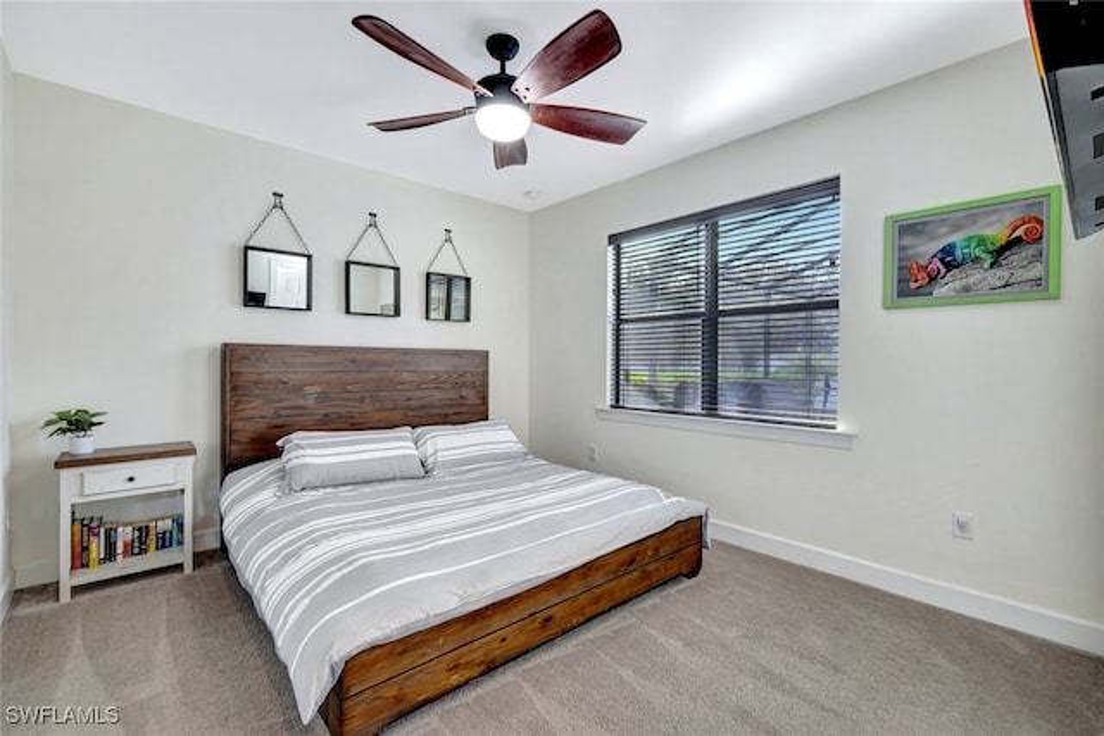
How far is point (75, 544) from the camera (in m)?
2.48
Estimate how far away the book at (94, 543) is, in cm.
252.0
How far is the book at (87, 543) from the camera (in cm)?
250.0
